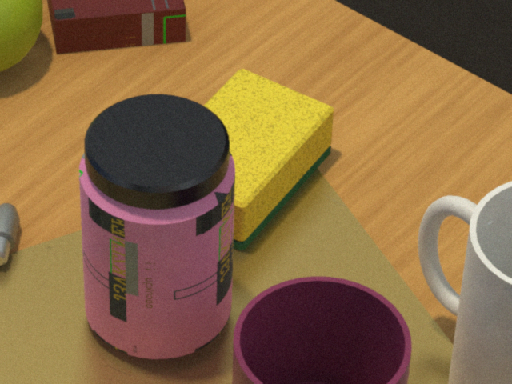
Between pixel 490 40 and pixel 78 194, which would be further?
pixel 490 40

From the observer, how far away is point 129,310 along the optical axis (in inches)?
41.02

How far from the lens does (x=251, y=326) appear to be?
3.288 ft

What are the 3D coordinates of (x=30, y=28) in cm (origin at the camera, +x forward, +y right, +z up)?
(119.7, -12.8, 9.3)

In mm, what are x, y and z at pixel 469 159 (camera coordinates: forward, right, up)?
(1185, 120, 18)

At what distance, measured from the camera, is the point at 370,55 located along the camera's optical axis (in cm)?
124.8

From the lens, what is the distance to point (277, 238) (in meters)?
1.14

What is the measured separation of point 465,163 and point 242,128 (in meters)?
0.13

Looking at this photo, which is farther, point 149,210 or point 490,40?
point 490,40

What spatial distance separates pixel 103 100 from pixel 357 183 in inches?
6.23

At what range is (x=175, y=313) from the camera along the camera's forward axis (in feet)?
3.42

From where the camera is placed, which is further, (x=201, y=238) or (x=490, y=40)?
(x=490, y=40)

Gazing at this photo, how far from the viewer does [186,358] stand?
1.07 metres

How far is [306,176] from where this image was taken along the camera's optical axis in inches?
45.89

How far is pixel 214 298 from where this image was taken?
3.453 ft

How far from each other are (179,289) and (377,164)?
0.636ft

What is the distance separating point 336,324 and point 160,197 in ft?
0.36
